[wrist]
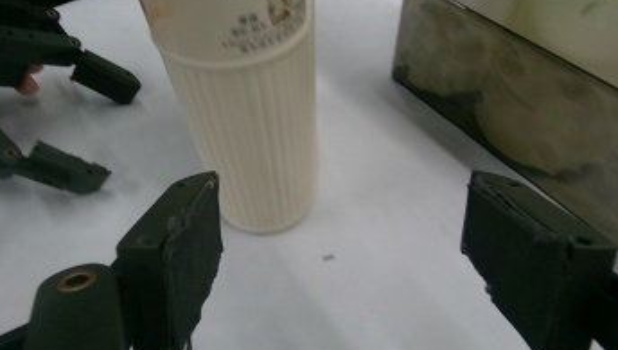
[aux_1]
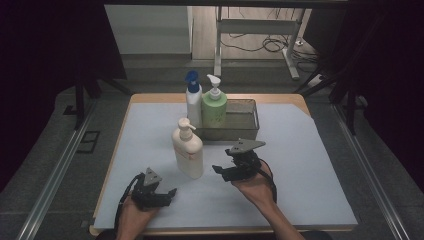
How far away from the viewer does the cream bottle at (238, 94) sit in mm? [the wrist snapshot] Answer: About 146 mm
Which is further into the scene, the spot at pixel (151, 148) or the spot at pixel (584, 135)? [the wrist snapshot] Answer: The spot at pixel (151, 148)
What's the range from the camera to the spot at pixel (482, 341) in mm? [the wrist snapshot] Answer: About 177 mm
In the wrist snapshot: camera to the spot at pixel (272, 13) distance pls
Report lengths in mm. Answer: About 128 mm
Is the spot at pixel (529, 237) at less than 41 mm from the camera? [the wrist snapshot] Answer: No
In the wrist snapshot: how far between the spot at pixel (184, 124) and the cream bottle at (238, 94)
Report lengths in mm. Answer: About 131 mm
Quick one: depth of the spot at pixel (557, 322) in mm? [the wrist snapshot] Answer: About 70 mm
